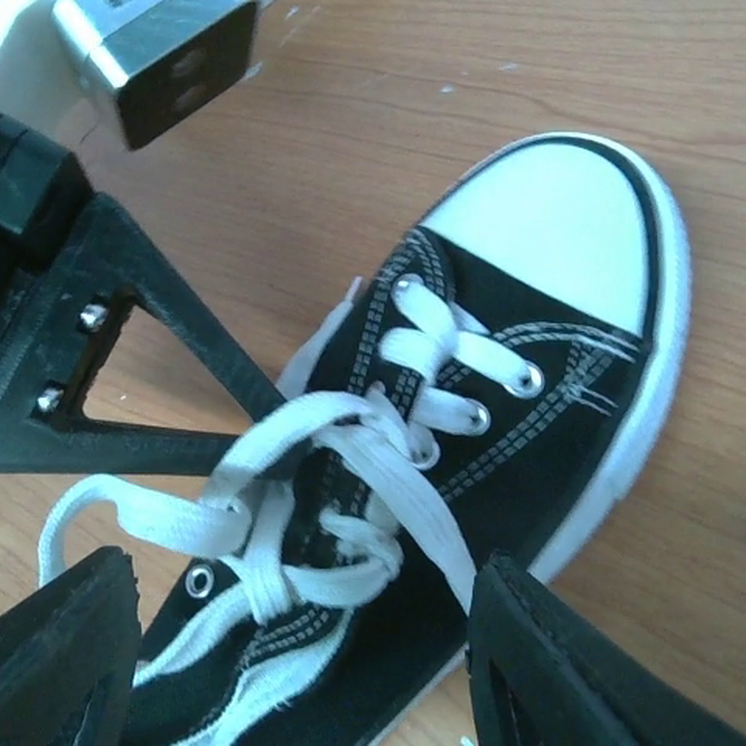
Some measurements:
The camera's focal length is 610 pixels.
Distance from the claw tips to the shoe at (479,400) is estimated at 8.3 cm.
